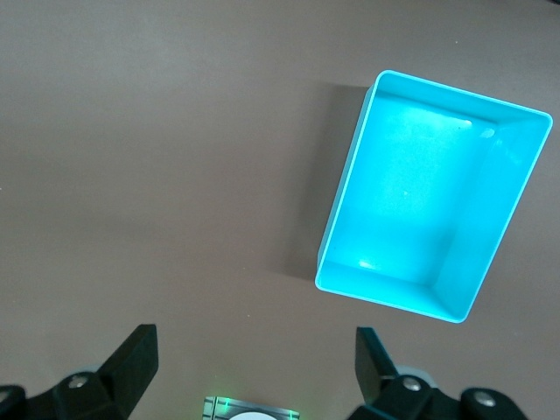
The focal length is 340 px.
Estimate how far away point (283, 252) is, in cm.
60.3
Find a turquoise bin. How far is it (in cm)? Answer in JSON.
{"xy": [442, 159], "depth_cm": 55.3}
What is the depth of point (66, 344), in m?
0.668
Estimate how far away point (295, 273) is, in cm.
61.2
